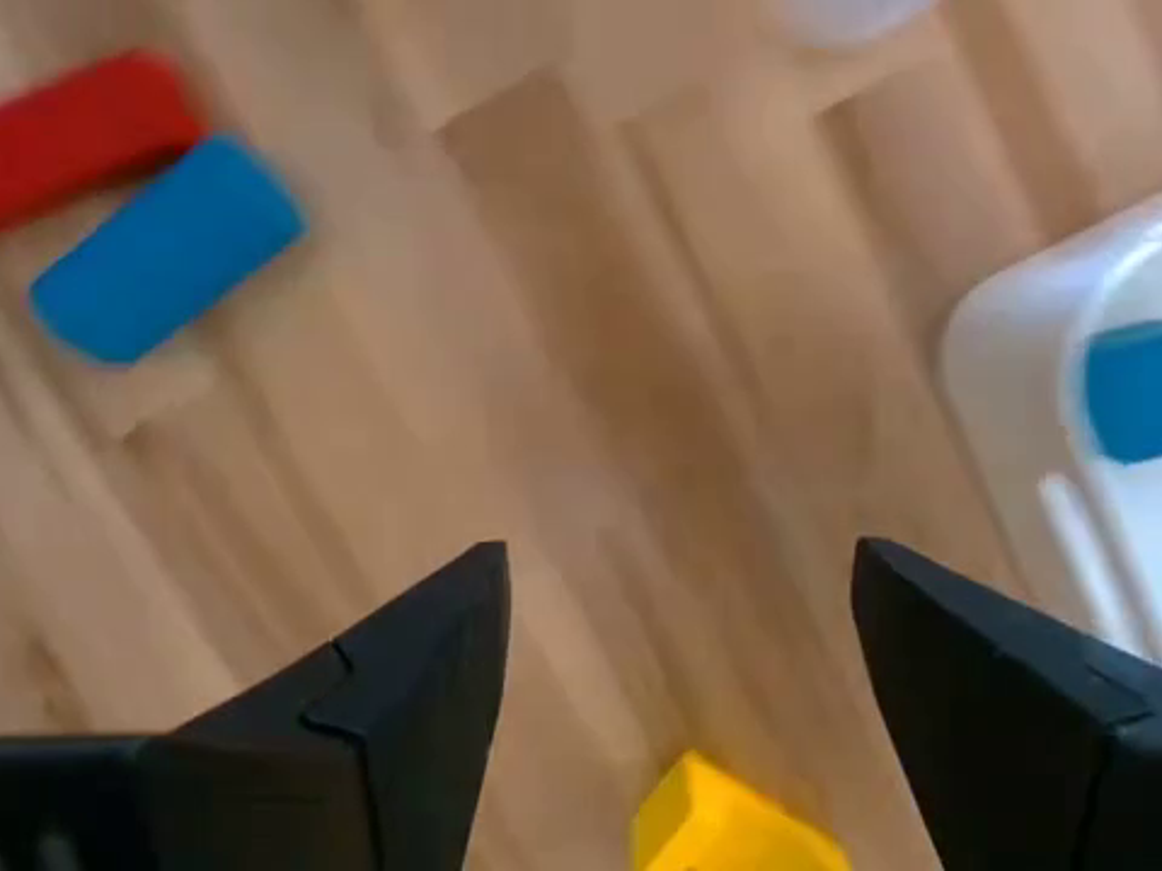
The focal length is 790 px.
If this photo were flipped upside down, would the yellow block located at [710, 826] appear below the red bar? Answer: No.
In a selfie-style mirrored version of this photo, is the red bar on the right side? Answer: Yes.
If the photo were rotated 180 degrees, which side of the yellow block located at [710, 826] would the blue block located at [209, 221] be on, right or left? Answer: Right.
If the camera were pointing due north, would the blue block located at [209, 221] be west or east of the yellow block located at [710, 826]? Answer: West.
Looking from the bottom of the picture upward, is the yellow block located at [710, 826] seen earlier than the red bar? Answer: Yes.
